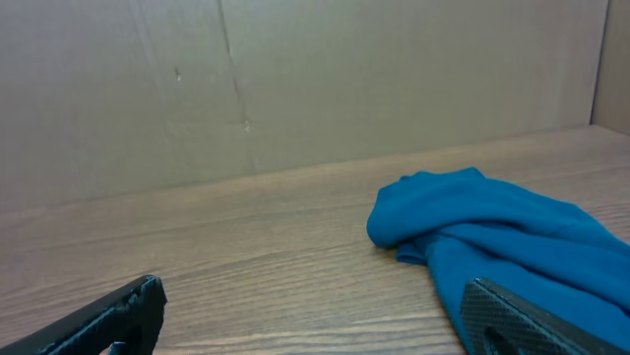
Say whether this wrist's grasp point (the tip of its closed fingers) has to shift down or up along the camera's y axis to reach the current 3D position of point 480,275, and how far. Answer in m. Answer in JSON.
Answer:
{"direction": "down", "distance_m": 0.048}

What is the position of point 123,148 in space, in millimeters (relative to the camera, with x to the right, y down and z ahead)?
(-370, -55, 622)

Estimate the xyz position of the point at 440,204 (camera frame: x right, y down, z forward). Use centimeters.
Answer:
(13.2, 2.9, 32.8)

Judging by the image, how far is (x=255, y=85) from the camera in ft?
1.91

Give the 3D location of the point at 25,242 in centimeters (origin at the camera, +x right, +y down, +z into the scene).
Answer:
(-48.6, 11.1, 53.6)

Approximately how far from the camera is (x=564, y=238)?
0.860 feet

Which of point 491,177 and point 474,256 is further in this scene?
point 491,177

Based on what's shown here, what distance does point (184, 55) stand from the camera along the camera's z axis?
559mm

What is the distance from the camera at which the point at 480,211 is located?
29.7 cm

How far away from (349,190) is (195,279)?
10.51 inches

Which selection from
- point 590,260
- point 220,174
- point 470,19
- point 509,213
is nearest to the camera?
point 590,260

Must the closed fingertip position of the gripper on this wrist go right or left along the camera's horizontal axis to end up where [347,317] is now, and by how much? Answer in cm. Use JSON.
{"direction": "right", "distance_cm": 3.4}

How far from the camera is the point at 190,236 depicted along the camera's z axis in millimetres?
475

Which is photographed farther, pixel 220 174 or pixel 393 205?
pixel 220 174

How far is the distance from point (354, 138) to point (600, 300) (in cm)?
44.8

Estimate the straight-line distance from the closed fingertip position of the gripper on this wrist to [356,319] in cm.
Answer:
23.2

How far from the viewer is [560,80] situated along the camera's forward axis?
0.59 m

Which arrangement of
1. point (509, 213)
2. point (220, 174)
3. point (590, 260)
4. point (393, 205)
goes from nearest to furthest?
point (590, 260) → point (509, 213) → point (393, 205) → point (220, 174)

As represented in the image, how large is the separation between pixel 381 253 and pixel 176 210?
36.5 centimetres

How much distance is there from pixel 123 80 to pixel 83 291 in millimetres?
366

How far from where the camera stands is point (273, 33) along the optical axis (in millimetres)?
549

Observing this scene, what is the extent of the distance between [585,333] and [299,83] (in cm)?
56.3

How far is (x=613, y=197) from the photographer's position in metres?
0.40

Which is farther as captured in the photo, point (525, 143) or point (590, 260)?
point (525, 143)

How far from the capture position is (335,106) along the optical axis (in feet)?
1.97

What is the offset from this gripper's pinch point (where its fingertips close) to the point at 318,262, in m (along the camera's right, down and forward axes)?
(0.008, 0.068, 0.284)

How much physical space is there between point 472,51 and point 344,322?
516 millimetres
